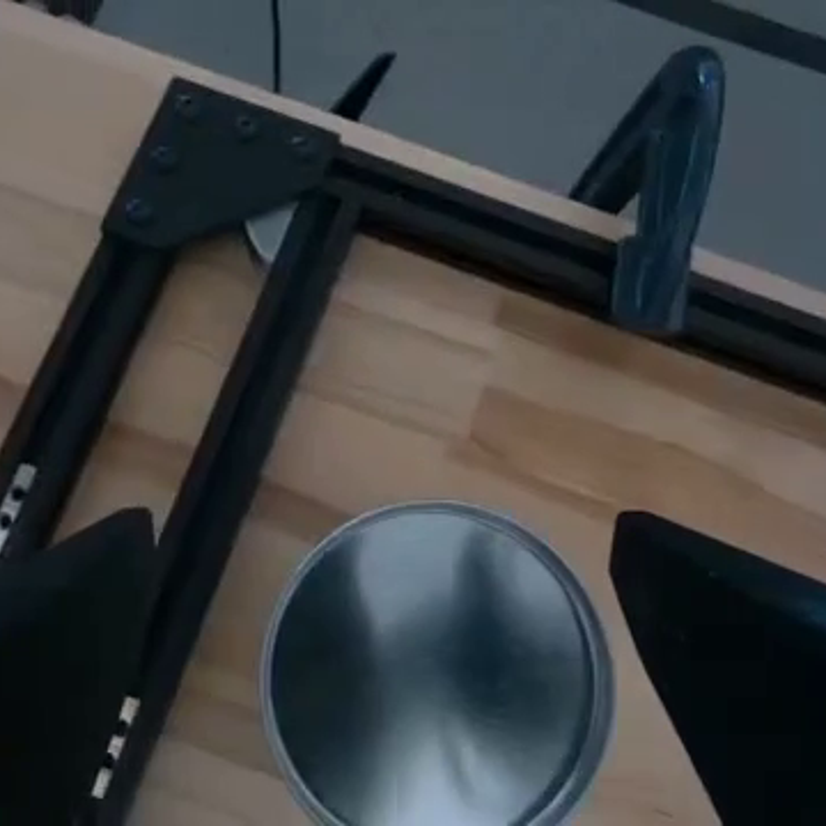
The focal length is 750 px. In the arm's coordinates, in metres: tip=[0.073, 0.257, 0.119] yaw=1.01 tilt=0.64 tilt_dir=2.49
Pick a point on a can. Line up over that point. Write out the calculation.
Can: pixel (439, 680)
Spot straight below the gripper: (370, 569)
Gap right in the image ≈ 0.013 m
Gap up in the image ≈ -0.020 m
Image right, in the arm's axes = (cos(yaw), sin(yaw)) = (cos(1.01), sin(1.01)) = (0.532, 0.847)
Image up, in the arm's axes = (-sin(yaw), cos(yaw)) = (-0.847, 0.532)
Move = gap right × image right + gap up × image up = 0.013 × (0.532, 0.847) + (-0.020) × (-0.847, 0.532) = (0.024, 0.000) m
New position = tip + move = (0.073, 0.257) + (0.024, 0.000) = (0.097, 0.257) m
Distance to move = √(0.024² + 0.000²) = 0.024 m
Lined up already (within 0.02 m)? 0.024 ≥ 0.02, so no
